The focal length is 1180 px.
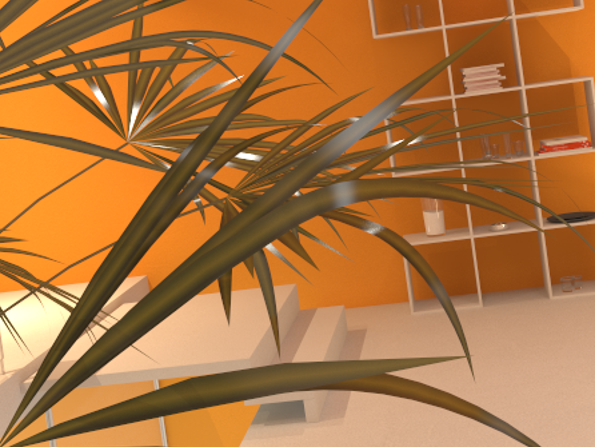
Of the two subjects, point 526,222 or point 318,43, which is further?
point 318,43

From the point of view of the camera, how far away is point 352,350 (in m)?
6.21

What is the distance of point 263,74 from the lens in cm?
116

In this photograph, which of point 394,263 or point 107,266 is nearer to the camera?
point 107,266

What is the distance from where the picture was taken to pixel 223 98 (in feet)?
9.72

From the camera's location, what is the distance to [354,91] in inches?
280

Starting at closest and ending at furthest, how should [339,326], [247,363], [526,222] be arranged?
[526,222] < [247,363] < [339,326]

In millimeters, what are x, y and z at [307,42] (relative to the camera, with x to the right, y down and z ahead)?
(61, -1099, 7106)

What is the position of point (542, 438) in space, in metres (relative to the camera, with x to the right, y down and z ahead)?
(0.90, 0.78, 4.44)

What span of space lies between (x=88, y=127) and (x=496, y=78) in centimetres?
253

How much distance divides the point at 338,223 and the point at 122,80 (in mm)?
1600

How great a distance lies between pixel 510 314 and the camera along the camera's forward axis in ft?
21.4

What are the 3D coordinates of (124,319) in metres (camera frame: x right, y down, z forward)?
(-0.16, 0.09, 1.08)

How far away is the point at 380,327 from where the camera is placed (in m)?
6.65

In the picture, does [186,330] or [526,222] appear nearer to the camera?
[526,222]

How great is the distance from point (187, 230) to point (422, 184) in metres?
6.49

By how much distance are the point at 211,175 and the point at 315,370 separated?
1.15 ft

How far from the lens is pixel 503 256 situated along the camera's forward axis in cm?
715

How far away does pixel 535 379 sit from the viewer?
205 inches

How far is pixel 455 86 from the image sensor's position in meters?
7.04

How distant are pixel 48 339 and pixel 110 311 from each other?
0.82 m

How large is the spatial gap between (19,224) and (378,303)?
2305 mm

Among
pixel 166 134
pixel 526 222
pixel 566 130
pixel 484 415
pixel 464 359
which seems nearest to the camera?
pixel 526 222
